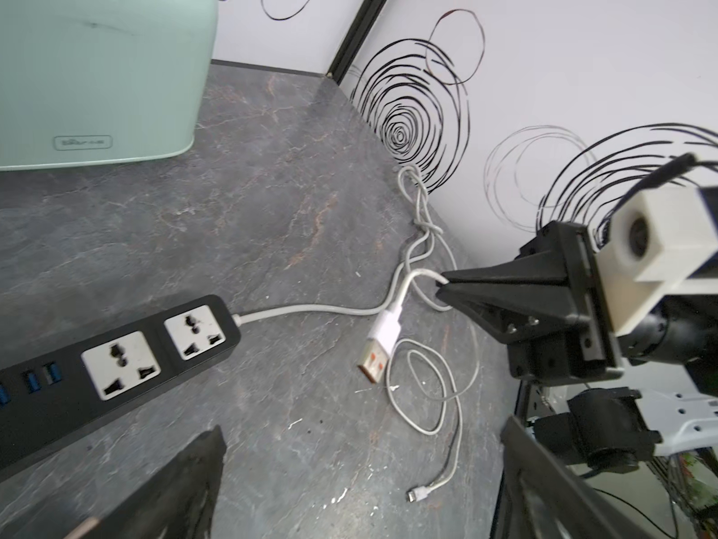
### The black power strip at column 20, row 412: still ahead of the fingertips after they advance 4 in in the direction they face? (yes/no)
No.

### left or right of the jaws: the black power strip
Left.

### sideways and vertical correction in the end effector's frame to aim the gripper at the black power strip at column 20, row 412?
Left: 7.5 in; down: 2.1 in.

